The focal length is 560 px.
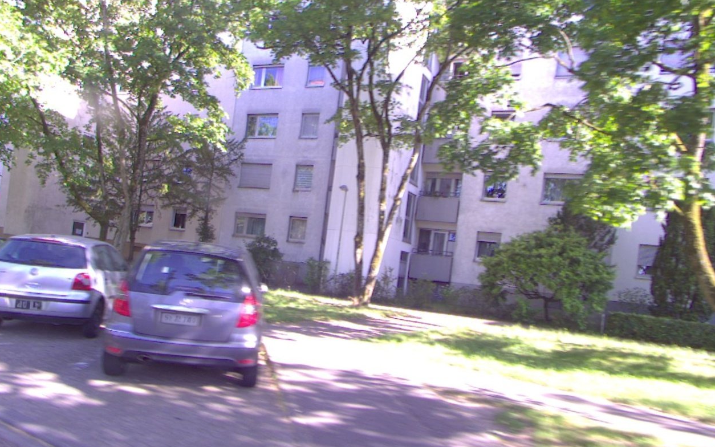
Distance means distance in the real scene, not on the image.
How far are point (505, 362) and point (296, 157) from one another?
74.9ft

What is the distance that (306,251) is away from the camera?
1194 inches

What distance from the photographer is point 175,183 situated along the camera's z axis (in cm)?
3124

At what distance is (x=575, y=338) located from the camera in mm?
15838

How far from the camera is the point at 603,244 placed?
23.2 meters

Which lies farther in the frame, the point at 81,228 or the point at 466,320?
the point at 81,228

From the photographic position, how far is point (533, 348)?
12.4 metres

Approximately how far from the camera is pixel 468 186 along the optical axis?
2709cm

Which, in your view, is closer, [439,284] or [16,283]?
[16,283]

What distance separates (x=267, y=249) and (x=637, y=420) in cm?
2010

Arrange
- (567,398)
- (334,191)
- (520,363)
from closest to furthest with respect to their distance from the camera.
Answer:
(567,398)
(520,363)
(334,191)

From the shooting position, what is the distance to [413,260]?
27.7 m

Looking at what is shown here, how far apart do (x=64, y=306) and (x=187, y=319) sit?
3106mm

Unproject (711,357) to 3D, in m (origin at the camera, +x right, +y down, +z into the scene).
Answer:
(9.09, 3.32, 14.33)

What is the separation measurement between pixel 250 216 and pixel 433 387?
2610cm

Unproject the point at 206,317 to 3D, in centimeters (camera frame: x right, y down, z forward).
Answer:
(-164, 98, 603)

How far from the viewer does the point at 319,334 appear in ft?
37.2

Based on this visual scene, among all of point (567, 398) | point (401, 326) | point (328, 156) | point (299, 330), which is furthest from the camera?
point (328, 156)

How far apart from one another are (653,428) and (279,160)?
2731 cm

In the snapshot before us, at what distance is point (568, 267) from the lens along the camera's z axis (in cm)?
2048

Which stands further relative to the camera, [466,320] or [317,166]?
[317,166]

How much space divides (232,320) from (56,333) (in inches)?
160

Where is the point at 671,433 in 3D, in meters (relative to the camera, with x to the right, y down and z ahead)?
(3.64, 2.33, 6.37)
